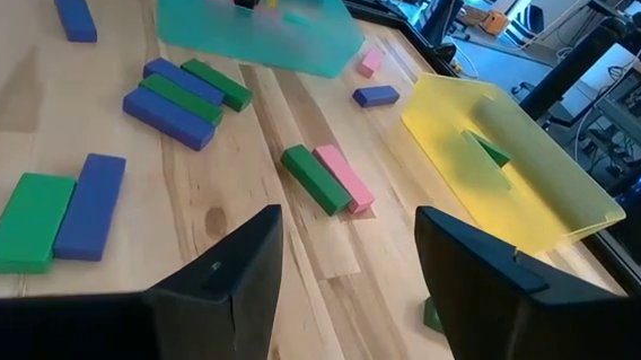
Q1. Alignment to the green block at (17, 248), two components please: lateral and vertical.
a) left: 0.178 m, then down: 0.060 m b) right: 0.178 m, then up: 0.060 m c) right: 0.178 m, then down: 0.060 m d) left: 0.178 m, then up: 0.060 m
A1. a

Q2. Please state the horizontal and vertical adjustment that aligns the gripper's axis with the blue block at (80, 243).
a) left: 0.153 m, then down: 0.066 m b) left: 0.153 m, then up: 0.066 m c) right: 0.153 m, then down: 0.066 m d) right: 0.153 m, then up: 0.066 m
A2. a

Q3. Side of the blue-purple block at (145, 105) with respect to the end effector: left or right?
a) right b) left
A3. b

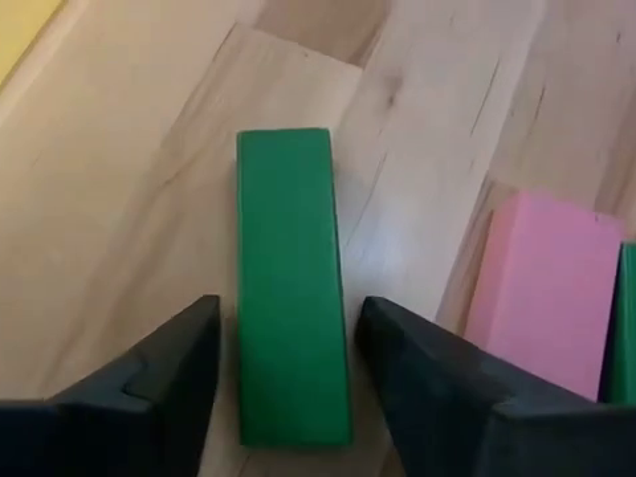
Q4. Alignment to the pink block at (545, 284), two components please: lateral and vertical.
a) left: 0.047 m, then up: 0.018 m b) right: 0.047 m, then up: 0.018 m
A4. b

